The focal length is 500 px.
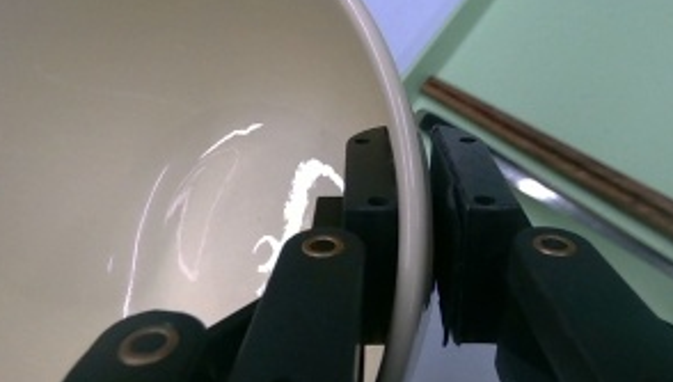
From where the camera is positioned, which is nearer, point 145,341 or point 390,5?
point 145,341

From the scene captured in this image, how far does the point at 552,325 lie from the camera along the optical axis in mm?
59

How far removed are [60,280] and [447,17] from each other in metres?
0.193

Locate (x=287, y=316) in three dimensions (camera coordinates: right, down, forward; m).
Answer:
(-0.006, 0.016, 0.063)

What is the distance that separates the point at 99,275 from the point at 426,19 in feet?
0.618

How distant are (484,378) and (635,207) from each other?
0.084 m

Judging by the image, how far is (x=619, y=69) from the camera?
0.654ft

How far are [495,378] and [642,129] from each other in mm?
112

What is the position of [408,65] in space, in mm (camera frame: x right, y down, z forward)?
(34, -58, 228)

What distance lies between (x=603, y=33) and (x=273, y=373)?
0.218m

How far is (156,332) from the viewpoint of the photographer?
0.065 metres

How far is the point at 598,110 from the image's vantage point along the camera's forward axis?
196 millimetres

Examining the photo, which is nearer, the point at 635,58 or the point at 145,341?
the point at 145,341

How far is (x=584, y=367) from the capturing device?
52 millimetres

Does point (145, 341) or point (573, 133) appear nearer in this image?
point (145, 341)

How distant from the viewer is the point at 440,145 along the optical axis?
0.339 feet

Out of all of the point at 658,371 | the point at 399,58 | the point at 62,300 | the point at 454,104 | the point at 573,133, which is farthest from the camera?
the point at 399,58

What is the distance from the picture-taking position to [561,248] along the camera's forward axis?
0.073 metres

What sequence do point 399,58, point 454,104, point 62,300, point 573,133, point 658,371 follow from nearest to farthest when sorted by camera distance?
point 658,371
point 62,300
point 573,133
point 454,104
point 399,58

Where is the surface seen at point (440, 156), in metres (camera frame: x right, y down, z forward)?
(0.021, -0.007, 0.099)

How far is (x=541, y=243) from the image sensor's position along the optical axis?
7.3 centimetres

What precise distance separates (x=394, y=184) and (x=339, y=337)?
3.7 centimetres

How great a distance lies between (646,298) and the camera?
16.2 centimetres
